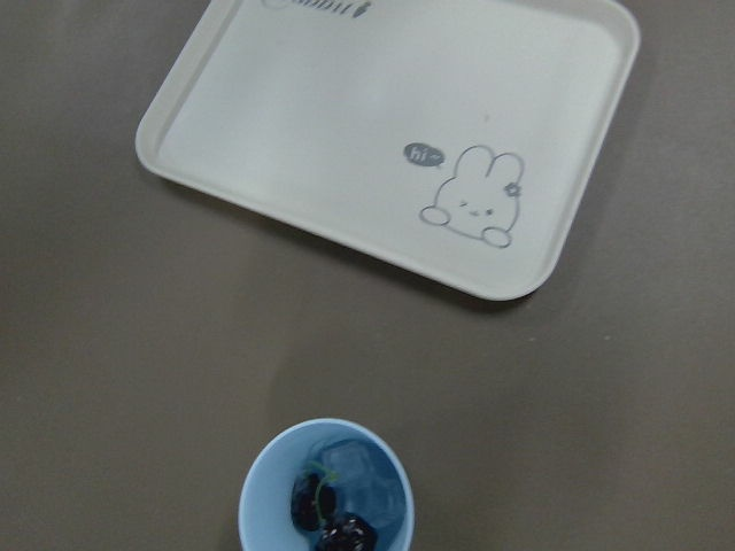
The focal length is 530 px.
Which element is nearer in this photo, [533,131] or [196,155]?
[533,131]

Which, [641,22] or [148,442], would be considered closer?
[148,442]

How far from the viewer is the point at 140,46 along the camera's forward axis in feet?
1.396

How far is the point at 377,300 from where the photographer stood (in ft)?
1.100

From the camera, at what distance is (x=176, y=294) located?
0.359 metres

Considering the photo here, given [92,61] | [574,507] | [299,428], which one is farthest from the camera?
[92,61]

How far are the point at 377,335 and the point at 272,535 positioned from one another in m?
0.126

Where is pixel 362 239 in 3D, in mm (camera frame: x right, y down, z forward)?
(-4, -23, 346)

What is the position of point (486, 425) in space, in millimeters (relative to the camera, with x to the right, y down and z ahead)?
(67, 87, 304)

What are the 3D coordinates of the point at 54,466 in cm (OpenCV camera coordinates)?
(-20.2, 12.4, 34.0)

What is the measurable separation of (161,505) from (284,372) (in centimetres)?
10.8

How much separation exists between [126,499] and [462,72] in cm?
35.4

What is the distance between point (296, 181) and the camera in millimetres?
366

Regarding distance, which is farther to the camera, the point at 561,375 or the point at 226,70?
the point at 226,70

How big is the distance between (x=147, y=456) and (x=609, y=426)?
0.904ft

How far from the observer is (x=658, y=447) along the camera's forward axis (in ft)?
0.942

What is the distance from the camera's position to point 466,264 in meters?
0.330

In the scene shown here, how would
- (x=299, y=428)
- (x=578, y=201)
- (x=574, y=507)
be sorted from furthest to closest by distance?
(x=578, y=201) > (x=574, y=507) > (x=299, y=428)

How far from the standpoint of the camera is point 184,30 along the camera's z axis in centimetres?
42.3

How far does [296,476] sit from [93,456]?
0.489 ft

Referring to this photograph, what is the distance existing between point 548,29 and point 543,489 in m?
0.298

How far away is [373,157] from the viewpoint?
0.362 m

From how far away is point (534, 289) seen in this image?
321mm
